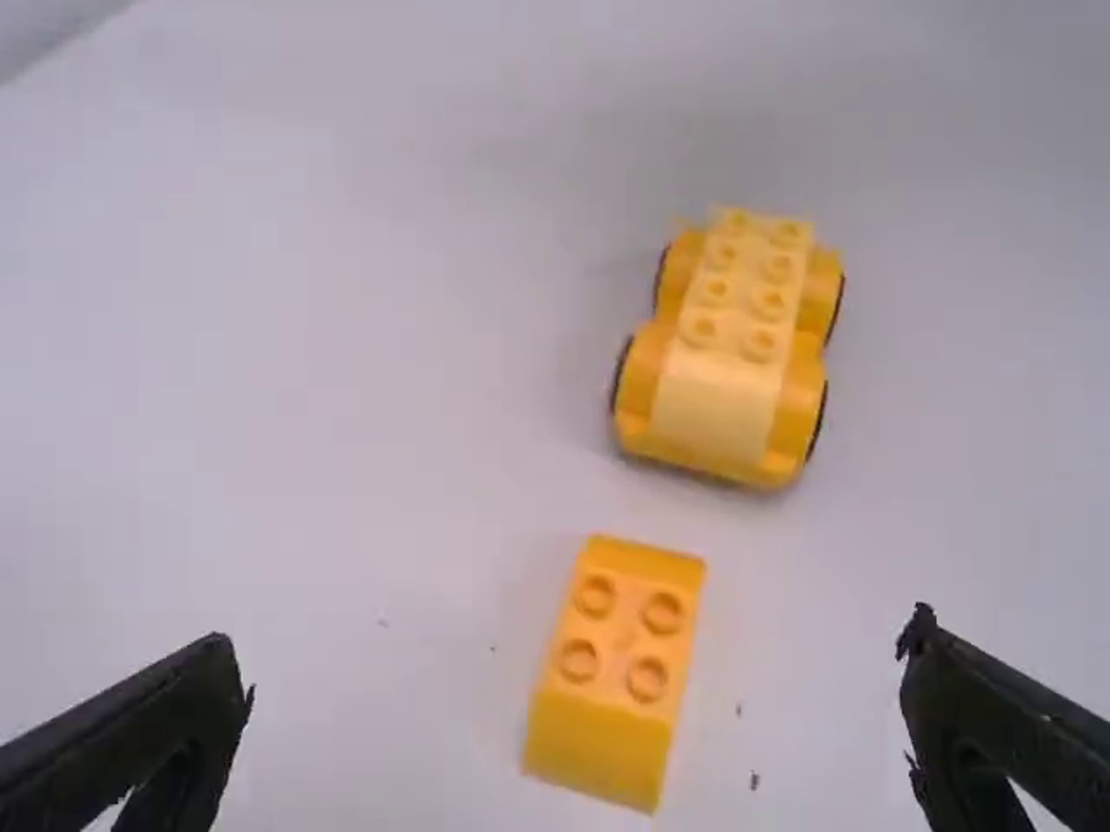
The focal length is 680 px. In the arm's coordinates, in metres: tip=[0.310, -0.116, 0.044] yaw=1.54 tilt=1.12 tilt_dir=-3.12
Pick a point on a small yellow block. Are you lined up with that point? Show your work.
Small yellow block: at (616, 668)
Going straight down, the gripper lands at: (604, 766)
Gap right in the picture ≈ 0.003 m
Gap up in the picture ≈ 0.019 m
Picture right, in the arm's axes = (cos(yaw), sin(yaw)) = (cos(1.54), sin(1.54)) = (0.031, 1.000)
Picture up, in the arm's axes = (-sin(yaw), cos(yaw)) = (-1.000, 0.031)
Move = gap right * picture right + gap up * picture up = 0.003 * (0.031, 1.000) + 0.019 * (-1.000, 0.031) = (-0.019, 0.004) m
Goal = tip + move = (0.310, -0.116) + (-0.019, 0.004) = (0.291, -0.112) m
Distance to move = sqrt((-0.019)^2 + 0.004^2) = 0.019 m
Lined up (within 0.02 m)? 0.019 < 0.02, so yes
